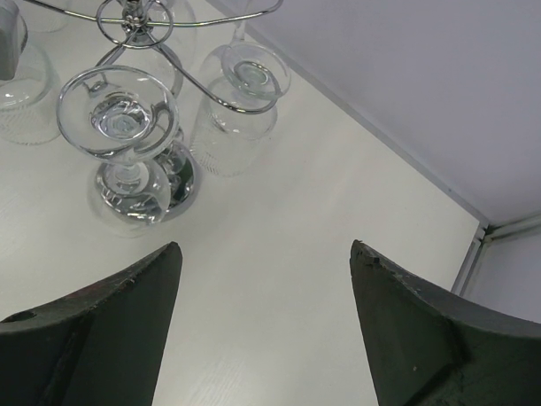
Looking at this photo, is pixel <456, 311> or pixel <72, 50> farther from where the picture was taken? -> pixel <72, 50>
Looking at this photo, is pixel <365, 81> or pixel <137, 148> farther from where the picture was taken? -> pixel <365, 81>
Looking at this photo, is pixel <105, 318> or pixel <515, 292> farther from where the picture was taken? -> pixel <515, 292>
I want to know how far pixel <214, 264> is from the camera. Round it. Write numbers in words. -> fifty-four centimetres
